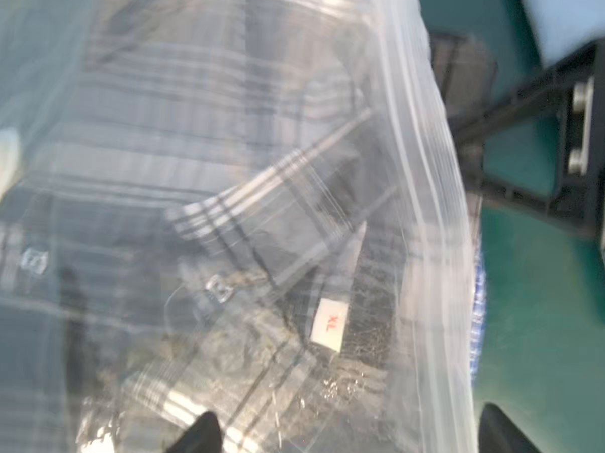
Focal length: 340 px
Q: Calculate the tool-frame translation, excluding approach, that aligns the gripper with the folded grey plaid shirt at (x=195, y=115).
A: left 0.091 metres / up 0.040 metres
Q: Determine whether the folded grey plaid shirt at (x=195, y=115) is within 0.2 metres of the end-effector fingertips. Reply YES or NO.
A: YES
